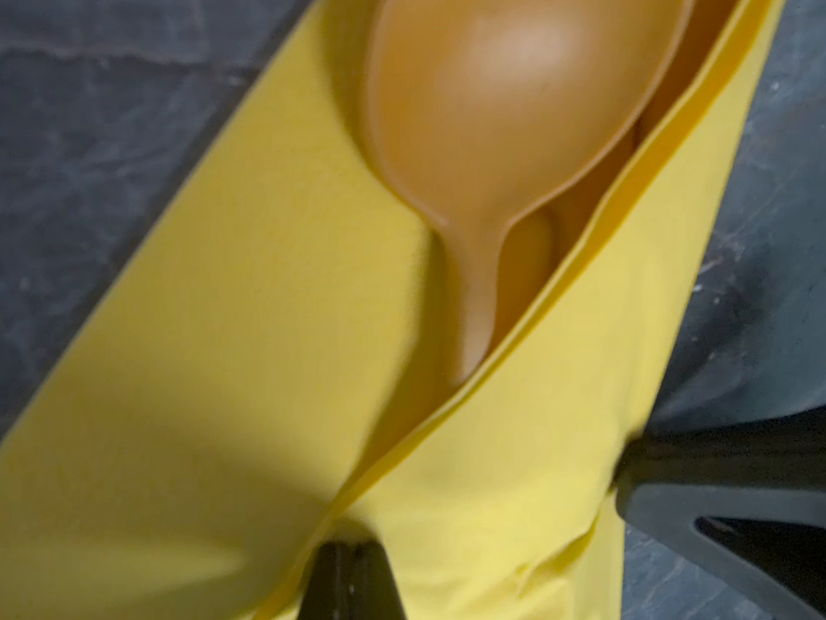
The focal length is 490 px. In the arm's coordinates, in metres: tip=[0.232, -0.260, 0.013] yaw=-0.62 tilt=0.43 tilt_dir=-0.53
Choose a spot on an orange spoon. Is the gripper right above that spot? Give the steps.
Orange spoon: pixel (528, 40)
Where the gripper would land: (335, 558)
Offset right in the picture ≈ 0.019 m
Offset up in the picture ≈ 0.086 m
Picture right, in the arm's axes = (cos(yaw), sin(yaw)) = (cos(-0.62), sin(-0.62)) = (0.814, -0.581)
Picture up, in the arm's axes = (-sin(yaw), cos(yaw)) = (0.581, 0.814)
Move = offset right × picture right + offset up × picture up = 0.019 × (0.814, -0.581) + 0.086 × (0.581, 0.814) = (0.065, 0.059) m
Goal = tip + move = (0.232, -0.260) + (0.065, 0.059) = (0.297, -0.201) m
Length of the move = √(0.065² + 0.059²) = 0.088 m
Lined up (within 0.02 m)? 0.088 ≥ 0.02, so no
